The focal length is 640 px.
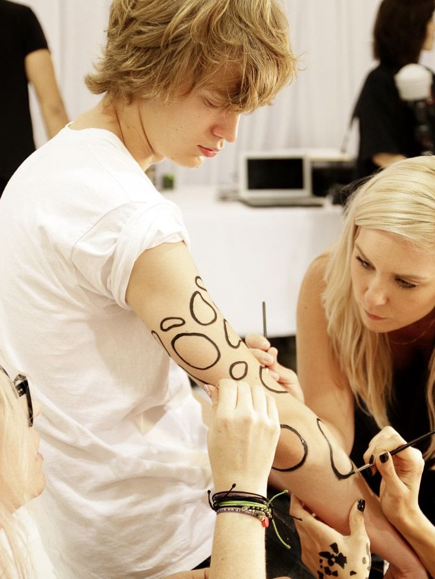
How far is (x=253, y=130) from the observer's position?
4.10 meters

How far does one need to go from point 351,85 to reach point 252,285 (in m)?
1.99

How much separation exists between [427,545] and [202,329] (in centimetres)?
53

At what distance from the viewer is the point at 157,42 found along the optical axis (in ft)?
2.78

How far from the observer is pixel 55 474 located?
3.11 feet

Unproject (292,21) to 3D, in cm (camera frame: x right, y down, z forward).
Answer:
(47, -168, 396)

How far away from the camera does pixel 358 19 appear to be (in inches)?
159

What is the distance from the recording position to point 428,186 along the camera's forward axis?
1144mm

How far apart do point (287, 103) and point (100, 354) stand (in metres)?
3.47

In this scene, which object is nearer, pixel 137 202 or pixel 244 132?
pixel 137 202

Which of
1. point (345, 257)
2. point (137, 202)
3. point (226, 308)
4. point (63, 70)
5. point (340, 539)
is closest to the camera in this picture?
point (137, 202)

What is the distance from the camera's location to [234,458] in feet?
2.52

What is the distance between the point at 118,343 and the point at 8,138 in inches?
58.2

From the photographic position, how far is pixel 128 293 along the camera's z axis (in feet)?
2.72

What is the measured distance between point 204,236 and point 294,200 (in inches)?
18.4

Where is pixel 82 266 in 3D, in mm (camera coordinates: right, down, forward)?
(-173, -30, 825)

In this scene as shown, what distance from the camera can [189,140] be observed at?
95 cm

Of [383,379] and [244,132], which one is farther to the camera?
[244,132]

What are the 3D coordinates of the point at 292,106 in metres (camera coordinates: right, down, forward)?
(0.49, -1.19, 4.14)

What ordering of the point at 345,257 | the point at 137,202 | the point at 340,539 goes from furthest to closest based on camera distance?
1. the point at 345,257
2. the point at 340,539
3. the point at 137,202

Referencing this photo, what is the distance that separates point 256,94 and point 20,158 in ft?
4.91

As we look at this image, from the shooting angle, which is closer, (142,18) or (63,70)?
(142,18)

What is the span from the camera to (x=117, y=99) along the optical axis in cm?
95
